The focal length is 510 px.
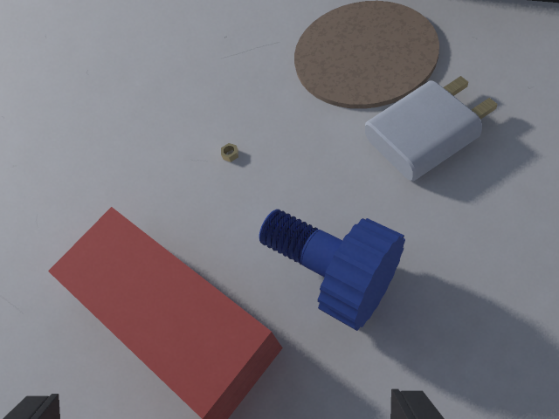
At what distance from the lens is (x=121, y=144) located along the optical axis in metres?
0.331

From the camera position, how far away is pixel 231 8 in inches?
14.91

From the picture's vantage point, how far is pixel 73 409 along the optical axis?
0.250 m

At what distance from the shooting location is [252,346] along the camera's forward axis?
220mm

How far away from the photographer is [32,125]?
0.355 meters

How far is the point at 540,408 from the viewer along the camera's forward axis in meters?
0.215

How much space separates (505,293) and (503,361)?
32 mm

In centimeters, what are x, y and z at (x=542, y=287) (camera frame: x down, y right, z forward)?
(3.7, 12.3, 23.9)

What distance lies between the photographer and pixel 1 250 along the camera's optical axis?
1.005 feet

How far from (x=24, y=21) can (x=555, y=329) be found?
17.32 inches

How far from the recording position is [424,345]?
0.236m

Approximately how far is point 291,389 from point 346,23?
23.9 cm

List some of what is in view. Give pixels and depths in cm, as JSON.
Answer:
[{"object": "bolt", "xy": [349, 267], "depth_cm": 21.2}, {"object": "coaster", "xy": [366, 54], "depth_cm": 32.6}, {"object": "charger", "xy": [426, 127], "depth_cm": 27.2}, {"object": "block", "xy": [168, 315], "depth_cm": 23.4}, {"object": "nut", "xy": [230, 148], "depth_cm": 31.1}]

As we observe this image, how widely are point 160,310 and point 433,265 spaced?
13.5 cm

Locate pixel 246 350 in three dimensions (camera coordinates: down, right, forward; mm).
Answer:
(61, -14, 220)
